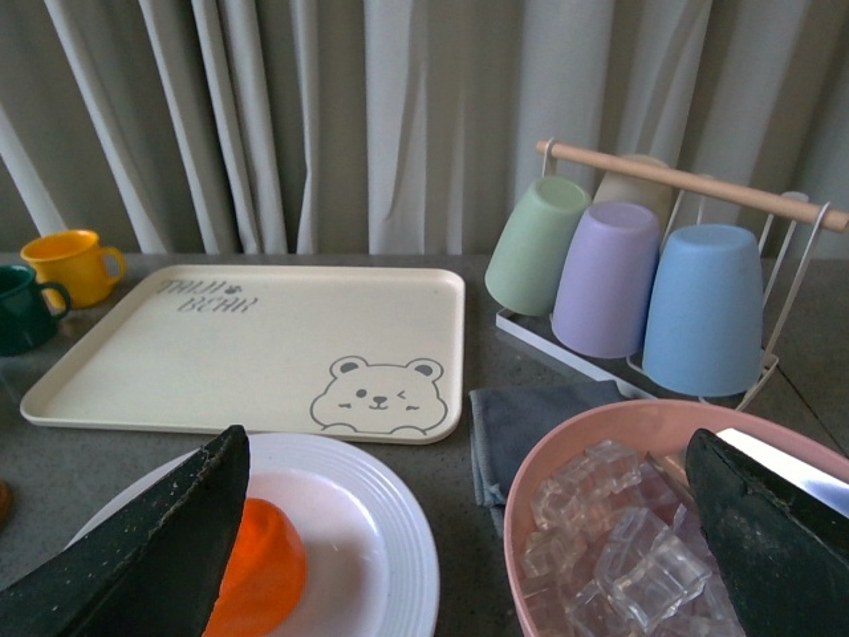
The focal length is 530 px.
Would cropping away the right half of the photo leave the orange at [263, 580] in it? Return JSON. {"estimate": "yes"}
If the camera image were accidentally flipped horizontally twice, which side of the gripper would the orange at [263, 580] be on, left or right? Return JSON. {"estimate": "left"}
